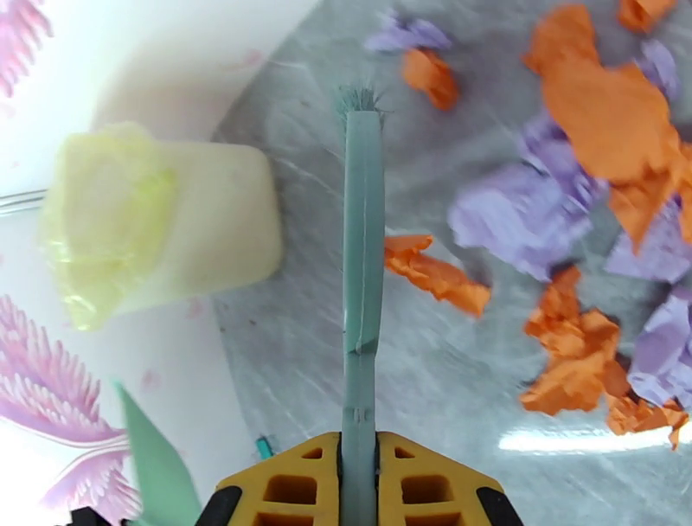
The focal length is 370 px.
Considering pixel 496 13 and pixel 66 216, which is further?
pixel 66 216

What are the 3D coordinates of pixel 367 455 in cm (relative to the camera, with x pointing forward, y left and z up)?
(7.4, -0.3, -4.3)

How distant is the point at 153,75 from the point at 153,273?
276 mm

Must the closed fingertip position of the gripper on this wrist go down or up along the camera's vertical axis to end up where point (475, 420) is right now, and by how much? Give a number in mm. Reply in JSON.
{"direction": "down", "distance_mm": 79}

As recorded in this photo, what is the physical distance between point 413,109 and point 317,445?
0.27 metres

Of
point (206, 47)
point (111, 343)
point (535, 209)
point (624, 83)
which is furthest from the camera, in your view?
point (111, 343)

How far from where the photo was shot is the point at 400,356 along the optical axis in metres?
0.32

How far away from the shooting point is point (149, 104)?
438 millimetres

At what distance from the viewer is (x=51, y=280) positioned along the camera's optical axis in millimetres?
528

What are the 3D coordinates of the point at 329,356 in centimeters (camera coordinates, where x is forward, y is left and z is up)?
(40.8, 3.0, -10.4)

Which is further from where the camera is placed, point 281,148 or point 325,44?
point 281,148

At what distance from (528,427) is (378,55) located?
337mm

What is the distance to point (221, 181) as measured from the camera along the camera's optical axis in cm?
38.9

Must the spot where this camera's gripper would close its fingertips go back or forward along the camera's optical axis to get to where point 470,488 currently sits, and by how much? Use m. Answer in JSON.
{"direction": "back", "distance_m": 0.028}

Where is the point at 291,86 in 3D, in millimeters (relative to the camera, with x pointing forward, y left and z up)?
(399, 78, 213)

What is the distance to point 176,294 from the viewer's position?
36.8 centimetres

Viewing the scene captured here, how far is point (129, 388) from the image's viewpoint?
1.964ft

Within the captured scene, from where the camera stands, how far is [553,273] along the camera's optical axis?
0.21 meters

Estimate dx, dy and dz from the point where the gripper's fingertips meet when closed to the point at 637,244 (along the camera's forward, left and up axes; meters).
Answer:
(0.064, -0.154, 0.060)

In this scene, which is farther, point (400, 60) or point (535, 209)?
point (400, 60)

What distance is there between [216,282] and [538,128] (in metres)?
0.36

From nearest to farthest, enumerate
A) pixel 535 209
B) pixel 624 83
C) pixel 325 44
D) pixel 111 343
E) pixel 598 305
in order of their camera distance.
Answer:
1. pixel 624 83
2. pixel 598 305
3. pixel 535 209
4. pixel 325 44
5. pixel 111 343

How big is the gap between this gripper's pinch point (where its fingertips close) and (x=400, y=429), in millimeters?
275

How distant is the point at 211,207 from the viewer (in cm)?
37.5

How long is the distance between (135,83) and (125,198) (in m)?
0.21

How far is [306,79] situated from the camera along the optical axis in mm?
375

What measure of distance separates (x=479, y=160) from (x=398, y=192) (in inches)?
3.20
